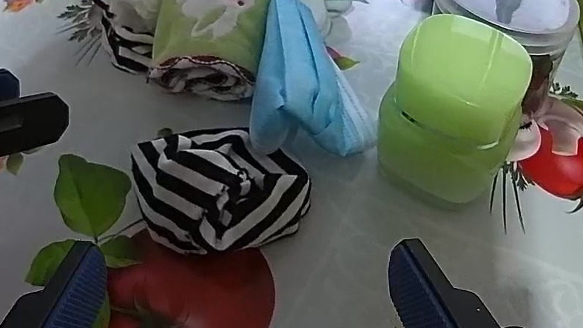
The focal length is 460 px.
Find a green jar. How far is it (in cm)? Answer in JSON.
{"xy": [449, 118], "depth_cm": 13.9}
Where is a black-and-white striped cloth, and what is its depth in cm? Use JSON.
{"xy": [206, 192], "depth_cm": 15.7}
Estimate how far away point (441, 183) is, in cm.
15.7
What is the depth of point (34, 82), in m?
0.26
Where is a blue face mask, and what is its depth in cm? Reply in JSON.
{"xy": [301, 88], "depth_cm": 16.7}
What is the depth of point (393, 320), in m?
0.15
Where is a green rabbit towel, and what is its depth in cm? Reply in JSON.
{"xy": [210, 28], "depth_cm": 20.7}
